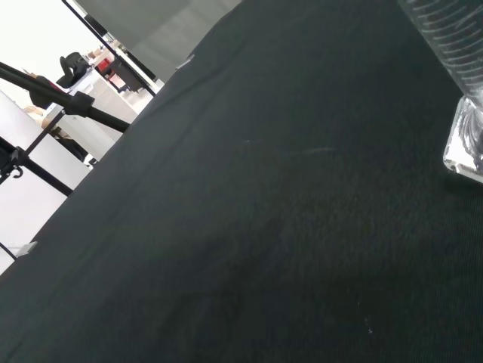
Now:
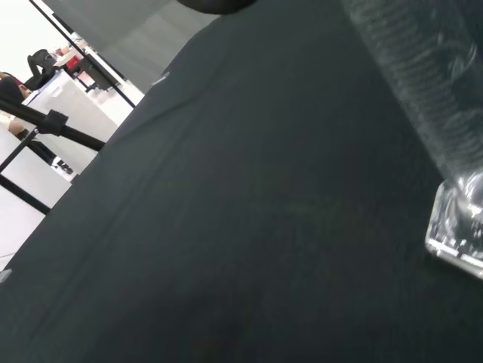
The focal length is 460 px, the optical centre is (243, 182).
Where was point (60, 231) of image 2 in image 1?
[85, 202]
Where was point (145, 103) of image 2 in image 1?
[170, 84]
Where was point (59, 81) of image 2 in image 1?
[90, 79]
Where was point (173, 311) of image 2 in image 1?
[188, 254]
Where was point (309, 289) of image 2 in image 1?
[322, 216]
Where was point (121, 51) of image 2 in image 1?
[150, 46]
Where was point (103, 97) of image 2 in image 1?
[133, 98]
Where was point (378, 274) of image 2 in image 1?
[394, 194]
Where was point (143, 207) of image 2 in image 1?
[163, 171]
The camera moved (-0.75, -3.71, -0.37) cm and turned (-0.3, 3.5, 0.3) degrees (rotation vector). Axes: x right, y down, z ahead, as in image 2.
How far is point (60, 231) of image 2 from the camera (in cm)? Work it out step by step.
In image 1: (85, 202)
Lens distortion: small
Corrected for the turn = (85, 202) rotated by (0.3, -3.5, -0.3) degrees = (53, 201)
Disparity in y = 201 - 231 = -30 px
Pixels from centre = 201 - 182 = 19 px
Depth = (focal length × move down - pixels from centre × move ahead) / disparity = (460 × (-3.71) - 19 × (-0.37)) / (-30) = (-1706.6 - (-7.03)) / (-30) = -1699.57 / (-30) = 56.7 cm
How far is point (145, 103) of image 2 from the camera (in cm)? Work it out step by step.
In image 1: (170, 84)
Lens distortion: small
Corrected for the turn = (170, 84) rotated by (0.3, -3.5, -0.3) degrees = (140, 81)
Disparity in y = 81 - 103 = -22 px
Pixels from centre = 81 - 182 = -101 px
Depth = (focal length × move down - pixels from centre × move ahead) / disparity = (460 × (-3.71) - (-101) × (-0.37)) / (-22) = (-1706.6 - 37.37) / (-22) = -1743.97 / (-22) = 79.3 cm
